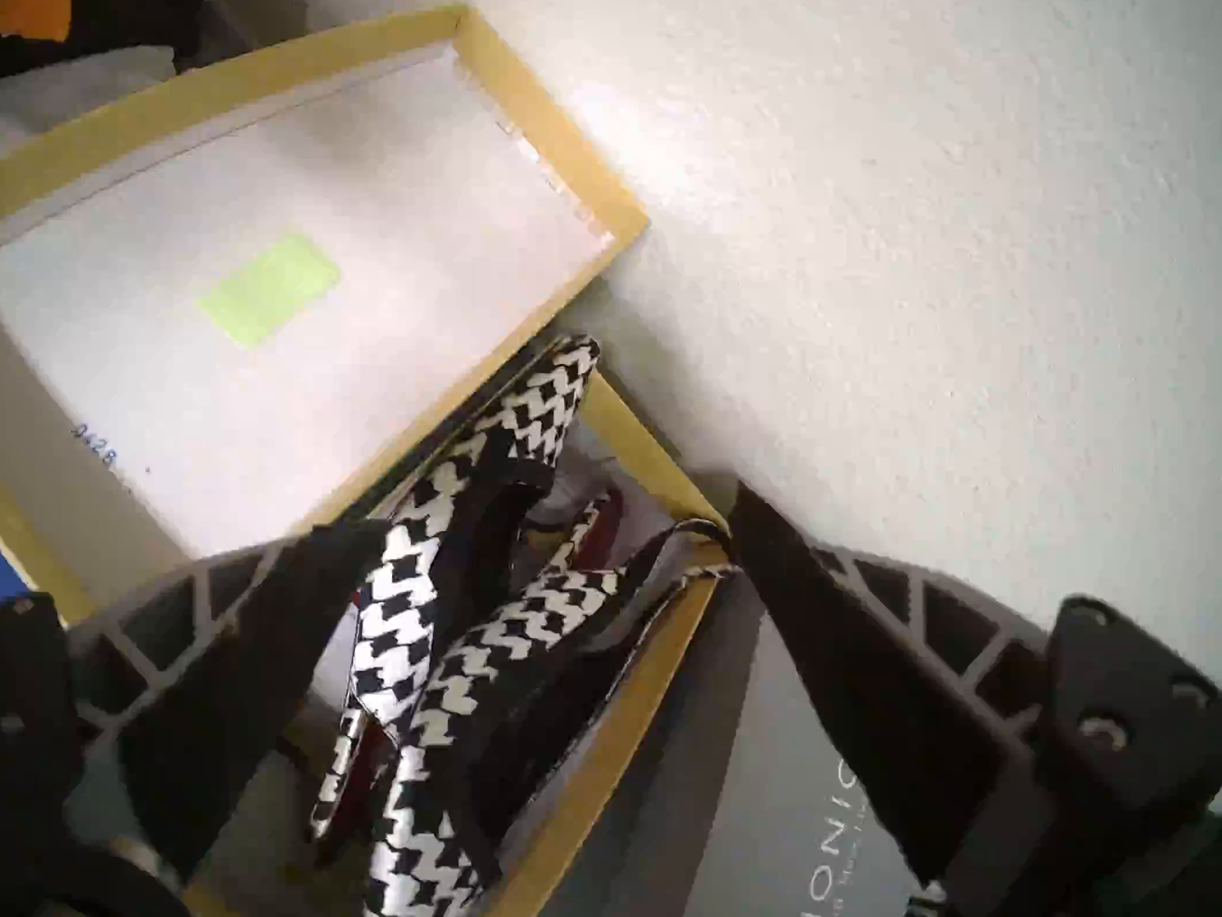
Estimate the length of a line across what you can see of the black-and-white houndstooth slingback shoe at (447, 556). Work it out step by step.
Actual size: about 21.9 cm
Edges: (317, 847), (534, 363)
Size in pixels = sqrt((534 - 317)^2 + (847 - 363)^2) = 530 px
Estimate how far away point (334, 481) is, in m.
0.193
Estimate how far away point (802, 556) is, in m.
0.091
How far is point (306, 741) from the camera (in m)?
0.234
